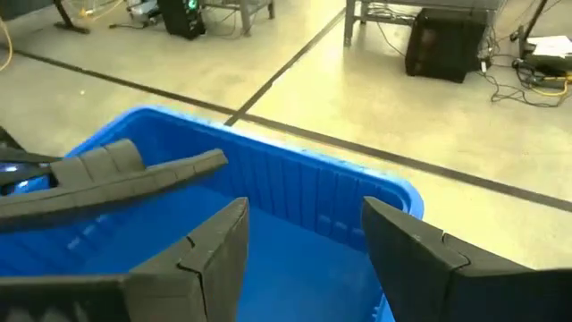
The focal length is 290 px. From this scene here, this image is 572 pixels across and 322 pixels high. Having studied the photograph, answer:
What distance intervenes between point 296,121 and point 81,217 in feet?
6.501

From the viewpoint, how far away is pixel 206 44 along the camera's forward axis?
3.292 m

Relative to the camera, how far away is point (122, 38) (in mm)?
3631

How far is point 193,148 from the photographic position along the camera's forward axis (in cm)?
60.7

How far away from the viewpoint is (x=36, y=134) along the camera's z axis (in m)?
2.380

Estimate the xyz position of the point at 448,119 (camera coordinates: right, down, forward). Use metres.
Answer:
(1.186, -0.281, 2.090)

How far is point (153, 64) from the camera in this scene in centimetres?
305.4

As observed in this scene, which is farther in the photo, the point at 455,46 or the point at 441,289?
the point at 455,46

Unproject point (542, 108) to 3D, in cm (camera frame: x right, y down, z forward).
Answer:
(187.5, -35.9, 209.1)

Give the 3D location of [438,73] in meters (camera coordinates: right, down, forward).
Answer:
(1.288, -0.704, 2.412)

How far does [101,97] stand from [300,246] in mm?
2851

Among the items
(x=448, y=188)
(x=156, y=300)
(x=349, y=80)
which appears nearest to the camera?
(x=156, y=300)

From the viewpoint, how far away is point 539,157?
5.840 feet

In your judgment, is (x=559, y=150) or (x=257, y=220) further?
(x=559, y=150)

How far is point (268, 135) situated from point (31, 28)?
422.4 centimetres

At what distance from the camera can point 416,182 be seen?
5.683ft

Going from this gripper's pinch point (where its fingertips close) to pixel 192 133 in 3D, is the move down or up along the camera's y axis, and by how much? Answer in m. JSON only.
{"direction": "up", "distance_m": 0.067}

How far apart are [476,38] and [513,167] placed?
1.029m

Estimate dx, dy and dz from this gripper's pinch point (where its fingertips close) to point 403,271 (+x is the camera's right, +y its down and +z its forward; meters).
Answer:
(0.022, 0.012, -0.030)

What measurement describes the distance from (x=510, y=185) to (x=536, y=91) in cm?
109.3

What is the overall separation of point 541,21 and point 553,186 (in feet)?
7.446

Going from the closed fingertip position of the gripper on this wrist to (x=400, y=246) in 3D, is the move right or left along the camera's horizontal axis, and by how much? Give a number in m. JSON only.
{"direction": "right", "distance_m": 0.022}

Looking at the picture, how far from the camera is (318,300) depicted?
49.7 centimetres

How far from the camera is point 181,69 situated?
9.655 ft

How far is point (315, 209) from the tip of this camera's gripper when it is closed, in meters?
0.438

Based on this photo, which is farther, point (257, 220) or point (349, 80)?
point (349, 80)

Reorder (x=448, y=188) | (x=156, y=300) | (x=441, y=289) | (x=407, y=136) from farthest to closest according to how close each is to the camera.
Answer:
(x=407, y=136)
(x=448, y=188)
(x=441, y=289)
(x=156, y=300)
